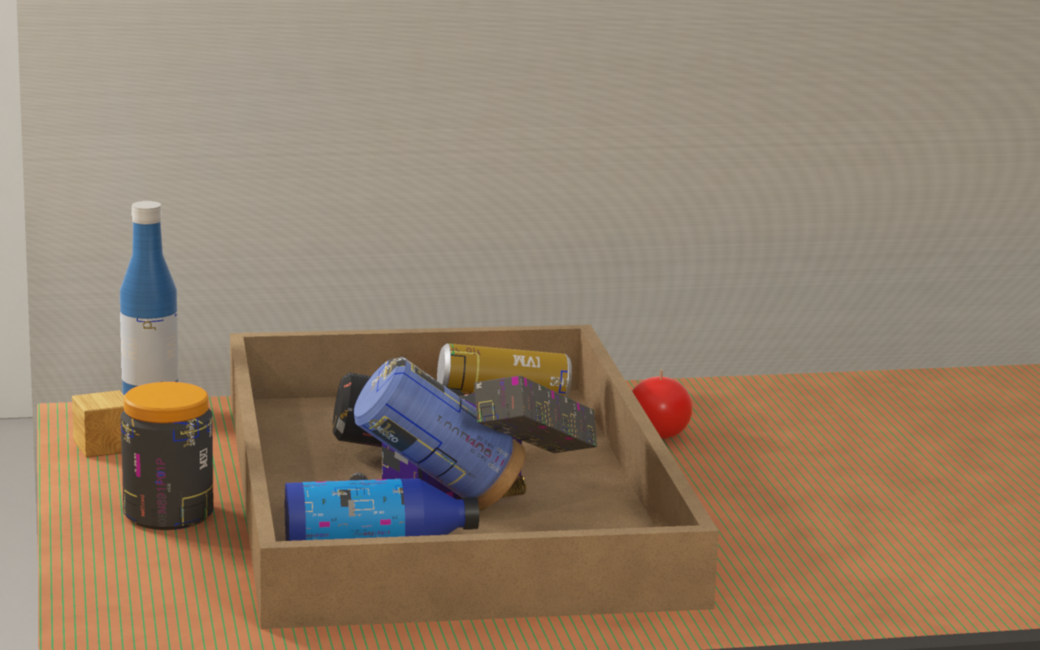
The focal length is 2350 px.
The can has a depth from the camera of 2.4 metres.
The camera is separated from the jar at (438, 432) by 2.2 metres.
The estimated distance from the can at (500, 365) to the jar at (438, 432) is 0.3 metres.
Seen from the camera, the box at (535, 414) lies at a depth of 2.1 metres.
